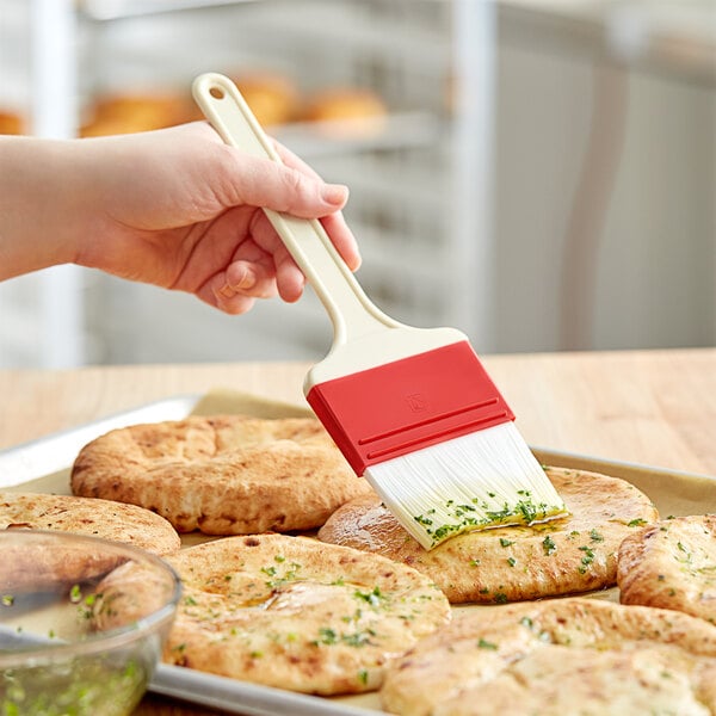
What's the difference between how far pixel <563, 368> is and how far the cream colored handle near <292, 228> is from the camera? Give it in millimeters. 266 millimetres
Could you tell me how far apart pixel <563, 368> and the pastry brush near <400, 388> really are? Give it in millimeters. 363 millimetres
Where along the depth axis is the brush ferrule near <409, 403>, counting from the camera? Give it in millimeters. 805 millimetres
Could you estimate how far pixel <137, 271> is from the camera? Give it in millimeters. 1007 millimetres
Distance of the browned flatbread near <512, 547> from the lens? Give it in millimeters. 767 millimetres
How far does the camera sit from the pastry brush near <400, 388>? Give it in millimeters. 810 millimetres
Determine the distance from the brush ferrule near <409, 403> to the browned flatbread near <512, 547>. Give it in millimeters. 81 millimetres
